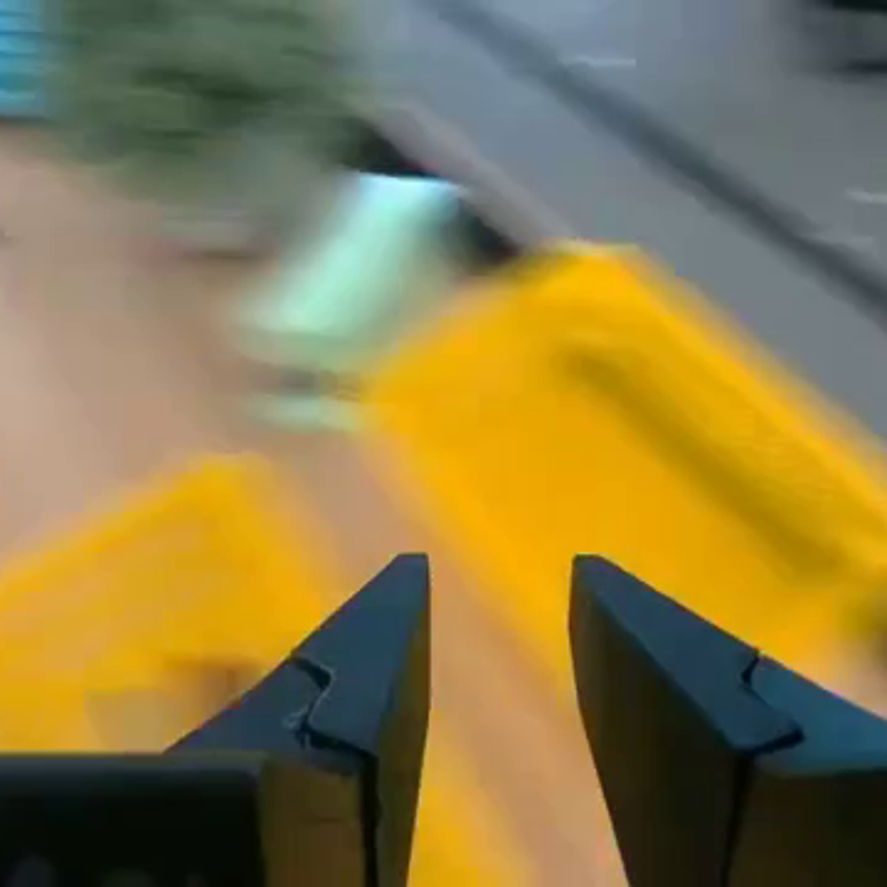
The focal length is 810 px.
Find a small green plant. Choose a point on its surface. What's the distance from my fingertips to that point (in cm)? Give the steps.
Where the fingertips would meet: at (513, 586), depth ≈ 10.9 cm
Small green plant: at (188, 75), depth ≈ 28.3 cm
Ahead = object depth − fingertip depth = 28.3 − 10.9 = 17.4 cm
Right of the fingertips ≈ -9.8 cm
Down from the fingertips ≈ -15.1 cm
Total distance = √(ahead² + right² + down²) = √(17.4² + (-9.8)² + (-15.1)²) = 25.0 cm
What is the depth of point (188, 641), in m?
0.271
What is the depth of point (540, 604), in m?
0.233
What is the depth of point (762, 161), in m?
1.629
